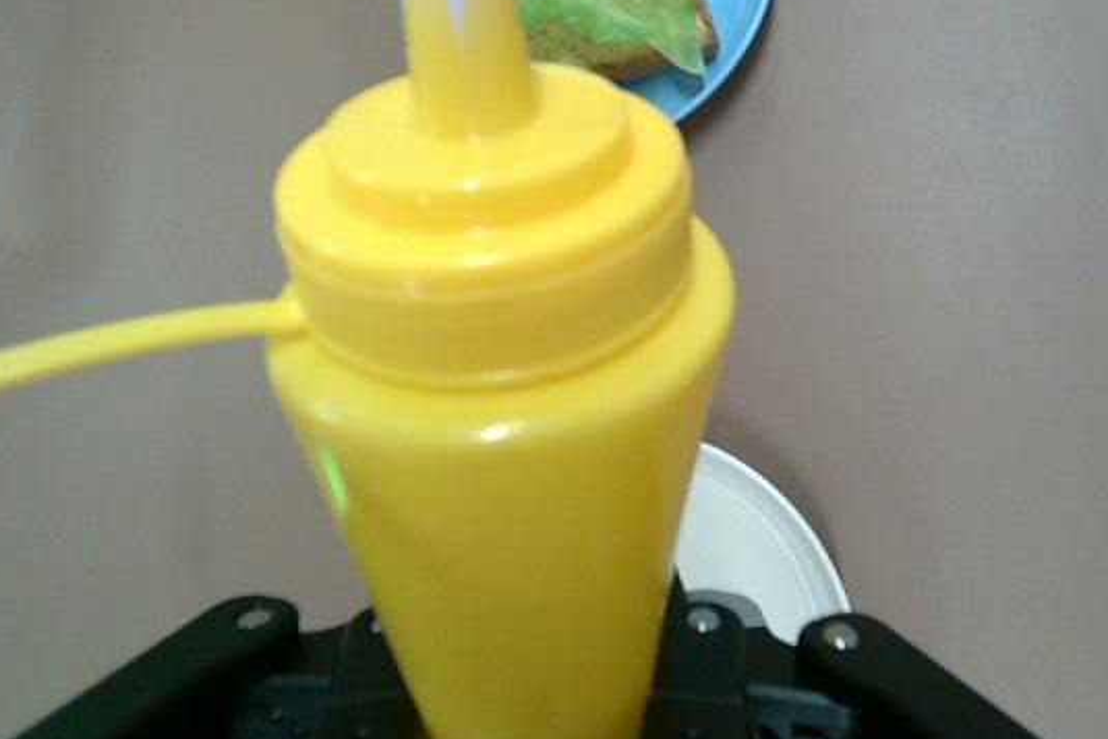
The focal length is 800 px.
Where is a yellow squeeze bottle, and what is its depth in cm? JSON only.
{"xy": [510, 286], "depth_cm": 5.7}
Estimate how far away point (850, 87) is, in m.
0.371
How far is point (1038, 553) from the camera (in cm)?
33.3
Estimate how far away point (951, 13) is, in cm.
36.2
